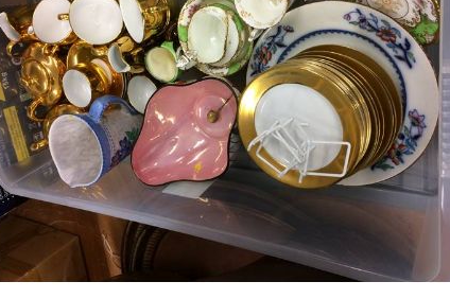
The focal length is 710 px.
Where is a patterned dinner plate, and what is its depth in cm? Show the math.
Location: (380, 50)
Endpoints: (293, 10), (431, 133)
Size in the image = √((431 − 293)² + (133 − 10)²) = 185 px
Actual size ≈ 25.1 cm
Distance = focal length × actual size ÷ size in the image = 710 × 25.1 ÷ 185 = 96.3 cm
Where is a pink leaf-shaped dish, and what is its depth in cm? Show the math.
Location: (186, 133)
Endpoints: (144, 182), (227, 84)
Size in the image = √((227 − 144)² + (182 − 84)²) = 128 px
Actual size ≈ 20.1 cm
Distance = focal length × actual size ÷ size in the image = 710 × 20.1 ÷ 128 = 111.5 cm
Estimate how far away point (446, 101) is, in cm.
81.7
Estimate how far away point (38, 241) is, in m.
1.42
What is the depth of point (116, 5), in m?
1.09
